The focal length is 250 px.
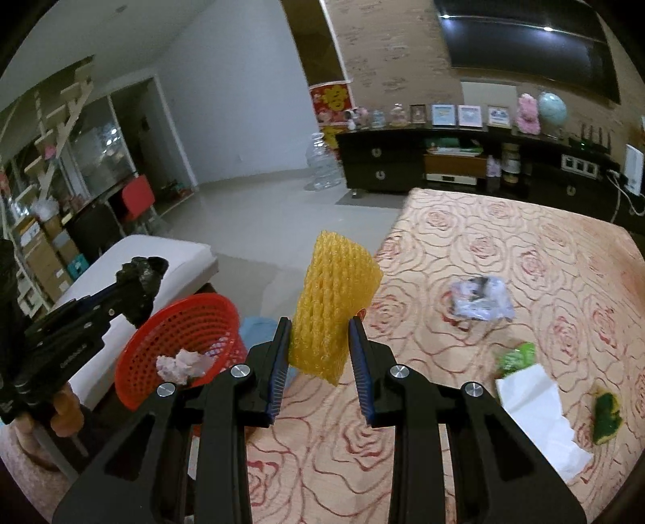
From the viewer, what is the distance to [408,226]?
0.455 metres

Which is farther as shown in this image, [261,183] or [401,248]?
[261,183]

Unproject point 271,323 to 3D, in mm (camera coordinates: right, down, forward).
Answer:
(-103, 122, 504)

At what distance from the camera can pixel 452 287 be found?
0.287 m

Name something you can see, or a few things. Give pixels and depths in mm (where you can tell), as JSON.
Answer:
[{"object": "basket", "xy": [177, 335], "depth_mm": 353}, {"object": "white tissue", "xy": [536, 411]}, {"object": "yellow foam fruit net", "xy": [333, 312]}, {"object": "rose-patterned tablecloth", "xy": [504, 242], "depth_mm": 350}, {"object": "green-yellow scrap", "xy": [607, 413]}, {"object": "crumpled clear wrapper", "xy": [480, 298]}]

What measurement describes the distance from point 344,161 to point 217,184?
88.63 inches

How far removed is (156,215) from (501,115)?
306.2 cm

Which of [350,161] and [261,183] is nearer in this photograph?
[350,161]

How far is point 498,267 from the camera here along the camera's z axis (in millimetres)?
313

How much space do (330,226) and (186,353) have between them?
1.131 m

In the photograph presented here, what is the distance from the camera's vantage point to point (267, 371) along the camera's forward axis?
7.8cm

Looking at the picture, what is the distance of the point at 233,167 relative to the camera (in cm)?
267.0

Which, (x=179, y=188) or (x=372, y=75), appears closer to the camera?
(x=372, y=75)

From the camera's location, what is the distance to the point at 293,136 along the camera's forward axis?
2003 millimetres

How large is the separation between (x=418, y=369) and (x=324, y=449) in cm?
12.9

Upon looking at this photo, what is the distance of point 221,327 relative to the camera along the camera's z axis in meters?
0.356

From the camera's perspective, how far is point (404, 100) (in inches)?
52.47

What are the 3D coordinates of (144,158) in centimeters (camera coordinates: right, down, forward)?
(-346.5, -210.5, 365.1)
